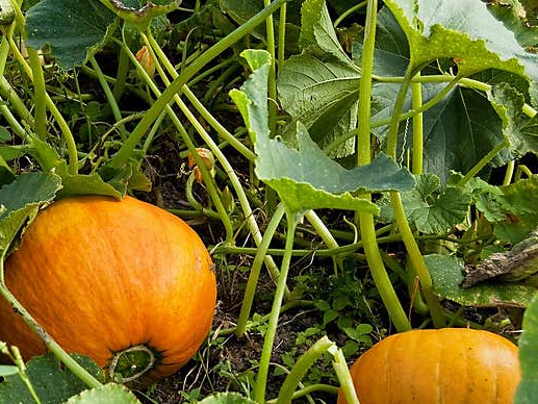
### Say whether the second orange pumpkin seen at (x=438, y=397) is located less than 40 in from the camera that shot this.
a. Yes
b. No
b. No

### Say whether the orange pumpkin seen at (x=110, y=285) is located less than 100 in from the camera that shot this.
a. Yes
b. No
a. Yes

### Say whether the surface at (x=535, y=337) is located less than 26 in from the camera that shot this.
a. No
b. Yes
a. No

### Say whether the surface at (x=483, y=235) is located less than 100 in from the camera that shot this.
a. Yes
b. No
a. Yes

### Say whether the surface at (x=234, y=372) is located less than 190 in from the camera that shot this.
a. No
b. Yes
b. Yes

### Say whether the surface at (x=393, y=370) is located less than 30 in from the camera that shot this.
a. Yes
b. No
b. No

